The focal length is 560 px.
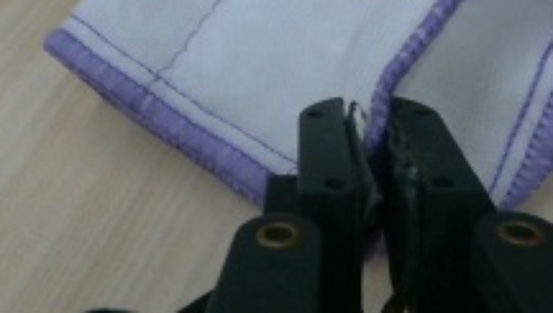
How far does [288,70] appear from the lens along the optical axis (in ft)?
0.44

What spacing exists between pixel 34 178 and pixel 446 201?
0.12m

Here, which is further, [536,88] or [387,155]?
[536,88]

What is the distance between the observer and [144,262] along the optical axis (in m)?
0.14

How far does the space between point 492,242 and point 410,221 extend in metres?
0.01

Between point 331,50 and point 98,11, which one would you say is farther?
point 98,11

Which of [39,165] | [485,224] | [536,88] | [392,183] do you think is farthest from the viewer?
[39,165]

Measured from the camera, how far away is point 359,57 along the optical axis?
122mm

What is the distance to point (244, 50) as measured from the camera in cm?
14.2

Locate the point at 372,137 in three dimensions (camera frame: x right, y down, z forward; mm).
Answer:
(18, -4, 102)

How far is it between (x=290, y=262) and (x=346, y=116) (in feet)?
0.14

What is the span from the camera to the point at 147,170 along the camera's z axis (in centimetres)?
15.2

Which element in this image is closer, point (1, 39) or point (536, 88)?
point (536, 88)

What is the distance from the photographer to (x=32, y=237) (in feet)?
0.50

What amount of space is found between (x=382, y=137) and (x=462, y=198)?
2.9 centimetres

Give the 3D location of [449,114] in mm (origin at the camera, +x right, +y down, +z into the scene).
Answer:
(37, -9, 117)

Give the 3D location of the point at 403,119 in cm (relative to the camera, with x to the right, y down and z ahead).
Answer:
(2.2, -0.7, 9.6)

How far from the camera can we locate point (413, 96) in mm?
119

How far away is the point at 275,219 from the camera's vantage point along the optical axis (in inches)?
2.92

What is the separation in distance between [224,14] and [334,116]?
65 millimetres

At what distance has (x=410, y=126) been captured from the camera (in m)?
0.09

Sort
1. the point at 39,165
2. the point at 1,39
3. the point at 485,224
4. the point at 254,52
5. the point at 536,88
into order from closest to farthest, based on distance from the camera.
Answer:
the point at 485,224 → the point at 536,88 → the point at 254,52 → the point at 39,165 → the point at 1,39
